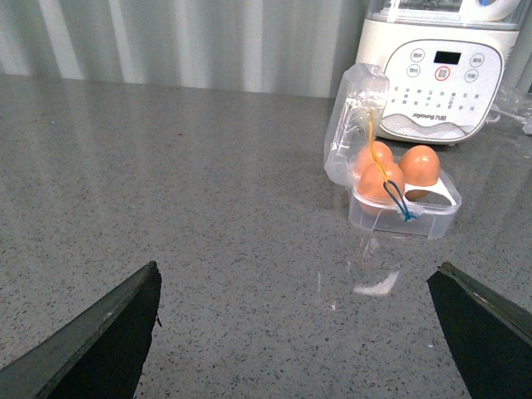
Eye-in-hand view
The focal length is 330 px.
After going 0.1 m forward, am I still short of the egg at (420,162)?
Yes.

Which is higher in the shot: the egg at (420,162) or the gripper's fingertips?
The egg at (420,162).

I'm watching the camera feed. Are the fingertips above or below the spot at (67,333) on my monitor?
Above.

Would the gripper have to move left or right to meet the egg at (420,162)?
Right.

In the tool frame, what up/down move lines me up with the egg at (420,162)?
0.064 m down.

